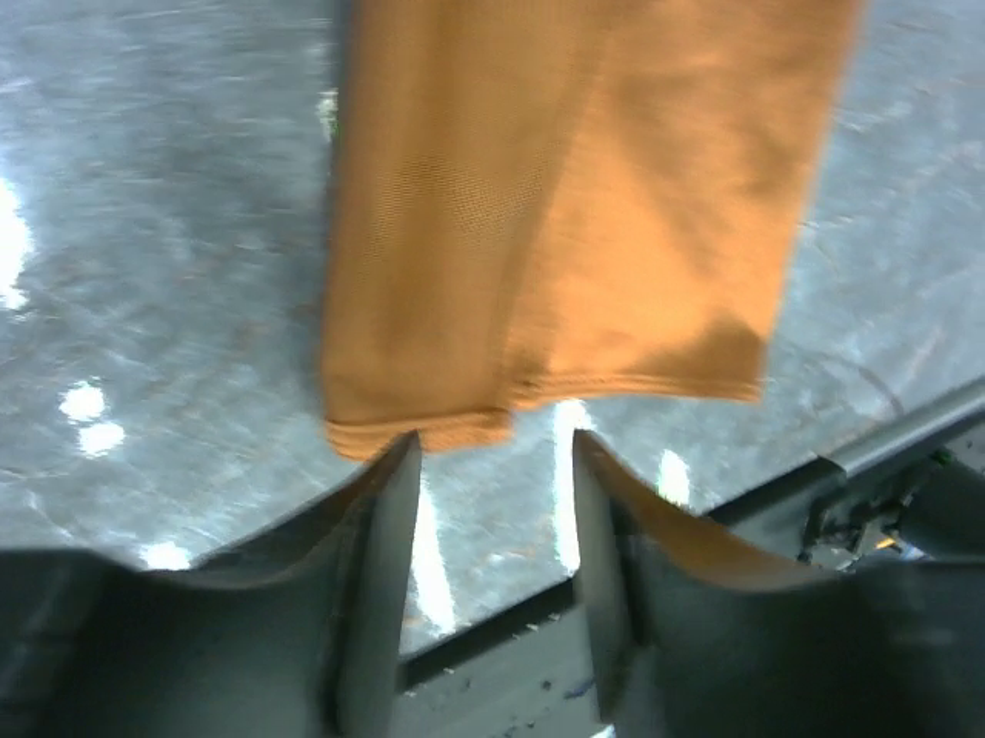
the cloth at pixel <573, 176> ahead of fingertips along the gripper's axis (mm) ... 80
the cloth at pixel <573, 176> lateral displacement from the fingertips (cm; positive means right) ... 2.3
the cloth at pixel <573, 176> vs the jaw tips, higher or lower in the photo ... higher
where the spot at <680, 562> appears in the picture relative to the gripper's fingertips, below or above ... below
